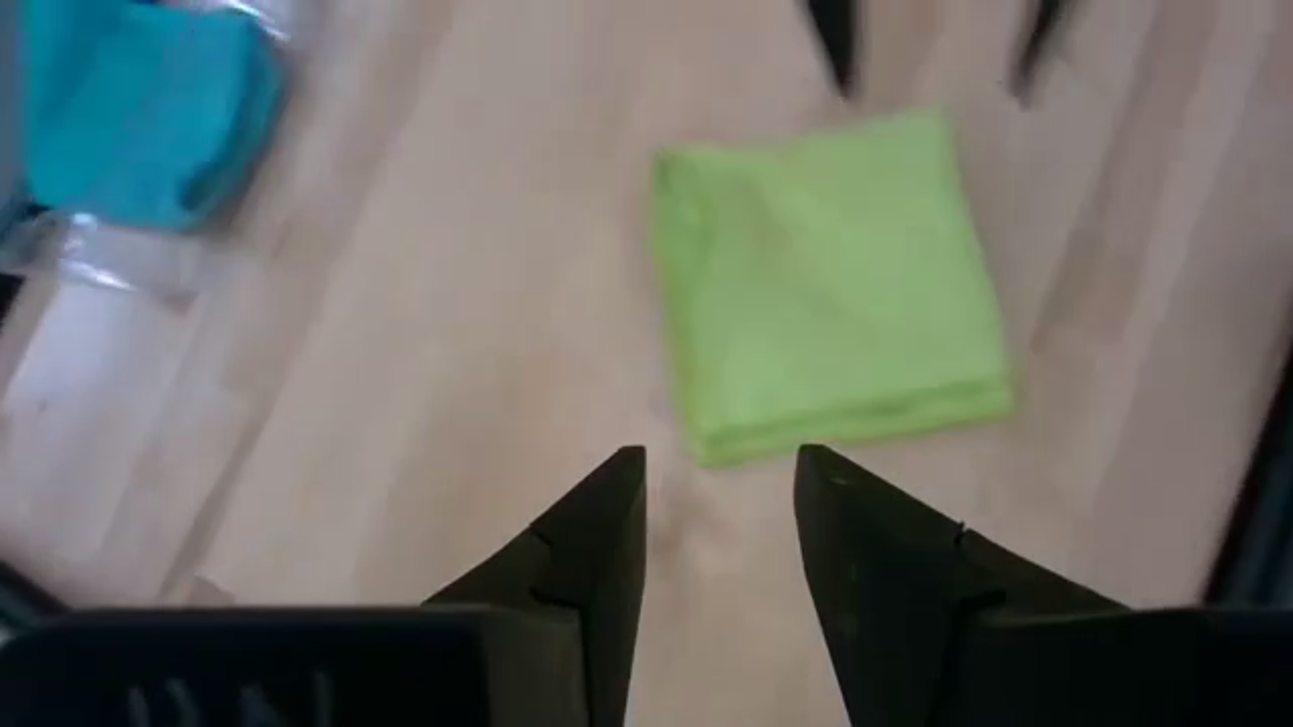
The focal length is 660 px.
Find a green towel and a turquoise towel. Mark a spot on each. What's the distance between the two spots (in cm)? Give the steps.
Green towel: pixel (833, 314), depth ≈ 32.7 cm
Turquoise towel: pixel (150, 77), depth ≈ 43.4 cm
Gap in the image plane ≈ 45.9 cm
Depth gap = 43.4 − 32.7 = 10.7 cm
Total distance = √(gap in the image plane² + depth gap²) = √(45.9² + 10.7²) = 47.1 cm
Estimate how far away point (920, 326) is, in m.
0.317
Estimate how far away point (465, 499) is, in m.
0.356
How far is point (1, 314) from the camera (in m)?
0.456
